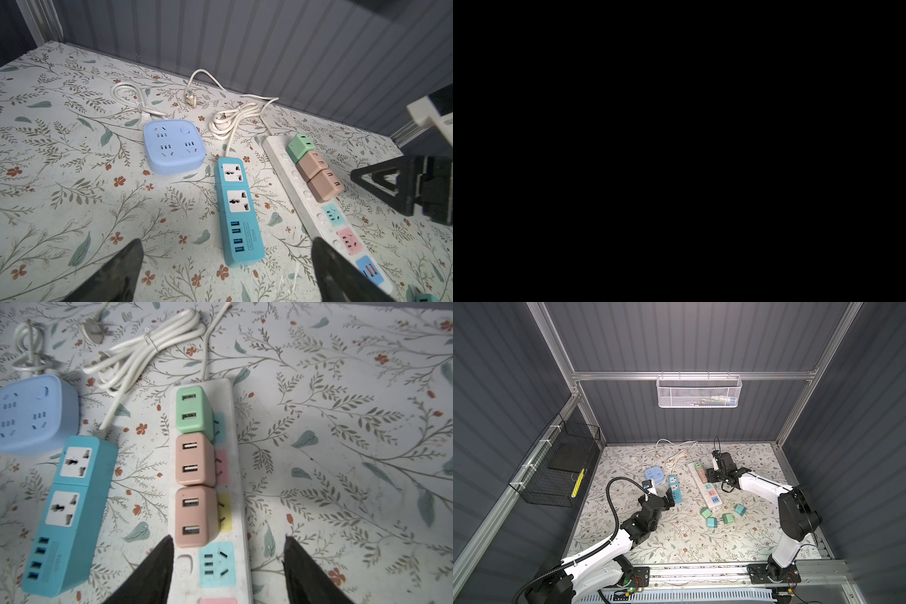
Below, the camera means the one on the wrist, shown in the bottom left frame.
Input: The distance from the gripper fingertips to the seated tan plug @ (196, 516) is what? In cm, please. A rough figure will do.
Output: 4 cm
